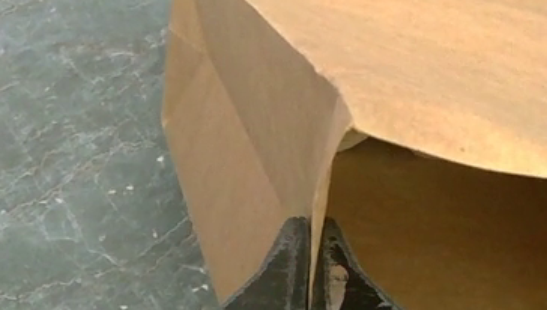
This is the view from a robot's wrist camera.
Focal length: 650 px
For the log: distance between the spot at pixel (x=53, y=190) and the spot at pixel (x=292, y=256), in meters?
0.305 m.
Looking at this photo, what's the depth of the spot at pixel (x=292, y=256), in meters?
0.116 m.
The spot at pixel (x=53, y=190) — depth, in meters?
0.391 m.
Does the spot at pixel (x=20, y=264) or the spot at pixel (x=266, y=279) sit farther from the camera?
The spot at pixel (x=20, y=264).
